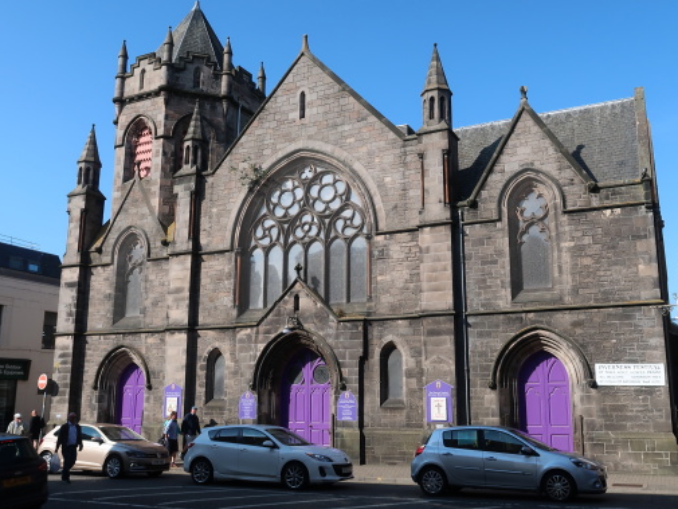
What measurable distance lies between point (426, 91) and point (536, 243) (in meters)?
6.25

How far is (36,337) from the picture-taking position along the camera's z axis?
36.7 metres

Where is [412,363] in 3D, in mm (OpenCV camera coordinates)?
(2263, 3326, 21163)

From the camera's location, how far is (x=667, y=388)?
17996 millimetres

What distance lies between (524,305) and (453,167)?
511 cm

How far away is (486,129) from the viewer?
25845 mm

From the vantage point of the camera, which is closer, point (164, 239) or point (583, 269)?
point (583, 269)

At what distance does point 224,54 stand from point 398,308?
52.5 feet

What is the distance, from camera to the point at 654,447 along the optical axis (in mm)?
17752

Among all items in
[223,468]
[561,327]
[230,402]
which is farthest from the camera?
[230,402]

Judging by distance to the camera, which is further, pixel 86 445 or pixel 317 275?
pixel 317 275

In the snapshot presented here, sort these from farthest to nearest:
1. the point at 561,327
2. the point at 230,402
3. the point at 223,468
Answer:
the point at 230,402, the point at 561,327, the point at 223,468

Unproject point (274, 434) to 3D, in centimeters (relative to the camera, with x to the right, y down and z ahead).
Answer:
(-152, 424, 1640)

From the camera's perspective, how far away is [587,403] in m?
18.8

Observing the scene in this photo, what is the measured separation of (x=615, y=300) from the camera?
19112 millimetres

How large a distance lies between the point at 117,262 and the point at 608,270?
1867 cm

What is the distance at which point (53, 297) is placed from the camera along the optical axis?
124 feet

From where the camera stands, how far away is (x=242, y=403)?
917 inches

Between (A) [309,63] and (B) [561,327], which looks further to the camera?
(A) [309,63]

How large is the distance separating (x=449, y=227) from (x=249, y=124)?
9.46 metres

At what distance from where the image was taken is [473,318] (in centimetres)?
2073

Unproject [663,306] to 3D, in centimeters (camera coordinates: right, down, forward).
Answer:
(880, 142, 1855)

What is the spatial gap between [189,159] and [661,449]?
62.6 ft
